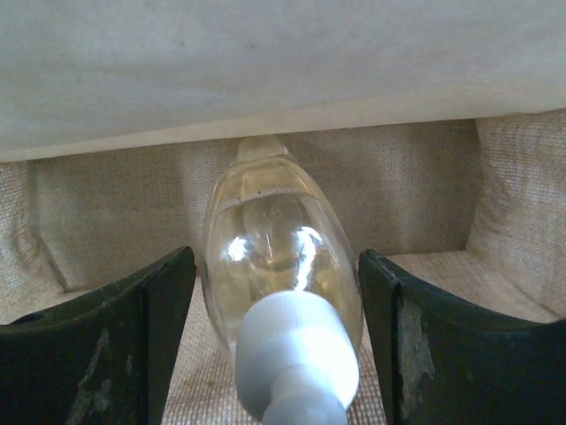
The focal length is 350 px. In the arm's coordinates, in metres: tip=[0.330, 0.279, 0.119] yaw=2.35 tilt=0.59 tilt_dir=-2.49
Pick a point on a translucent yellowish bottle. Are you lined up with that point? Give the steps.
Translucent yellowish bottle: pixel (274, 249)
Spot straight below the gripper: (282, 249)
Error right in the picture ≈ -0.004 m
Error up in the picture ≈ 0.011 m
Picture right, in the arm's axes = (cos(yaw), sin(yaw)) = (cos(2.35), sin(2.35)) = (-0.703, 0.711)
Picture up, in the arm's axes = (-sin(yaw), cos(yaw)) = (-0.711, -0.703)
Move = error right * picture right + error up * picture up = -0.004 * (-0.703, 0.711) + 0.011 * (-0.711, -0.703) = (-0.005, -0.011) m
Target = tip + move = (0.330, 0.279) + (-0.005, -0.011) = (0.325, 0.268) m
Distance to move = sqrt((-0.005)^2 + (-0.011)^2) = 0.012 m
Lined up (within 0.02 m)? 0.012 < 0.02, so yes
